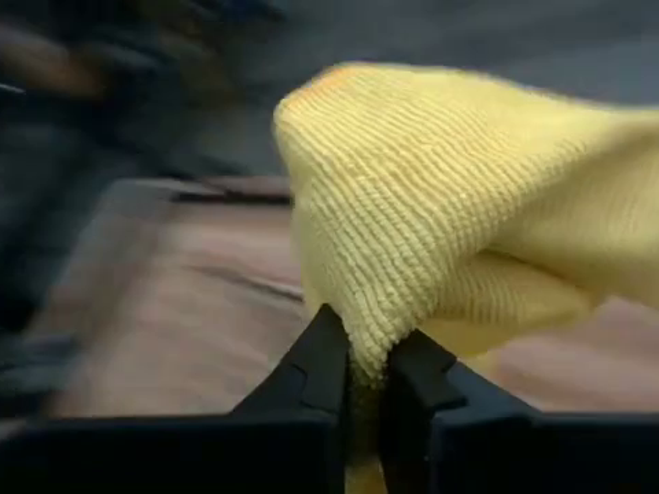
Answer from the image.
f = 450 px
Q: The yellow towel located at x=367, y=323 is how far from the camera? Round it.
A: 9 cm.
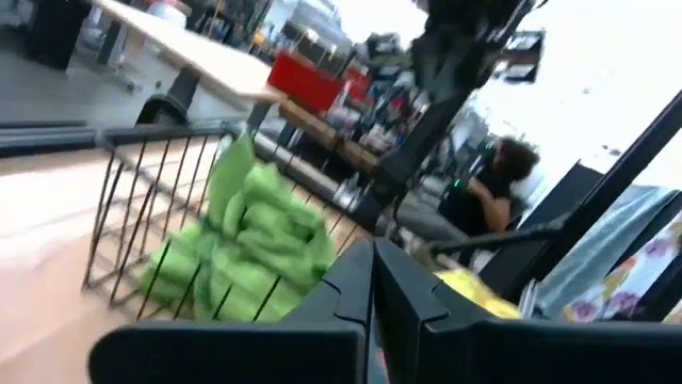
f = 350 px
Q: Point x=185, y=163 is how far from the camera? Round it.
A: 54 cm.
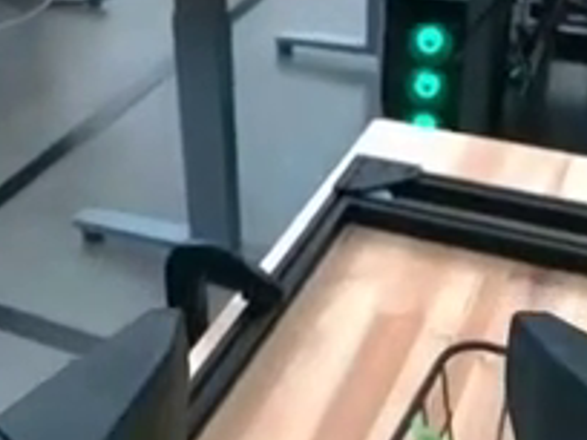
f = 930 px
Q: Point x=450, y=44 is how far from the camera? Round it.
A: 220 cm.
